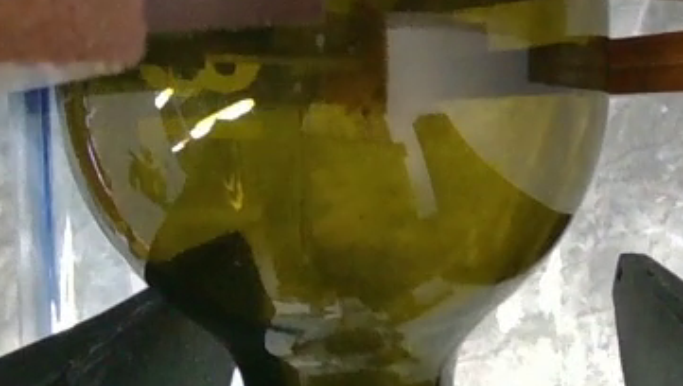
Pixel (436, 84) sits 9 centimetres from the camera.
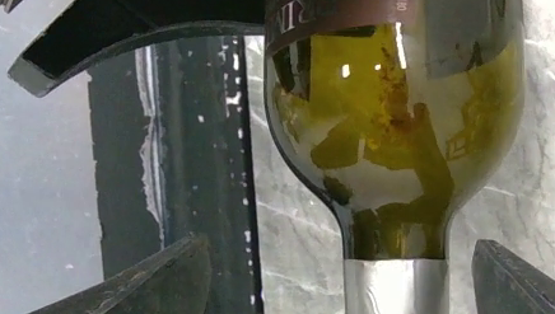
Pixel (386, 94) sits 13 centimetres from the camera.
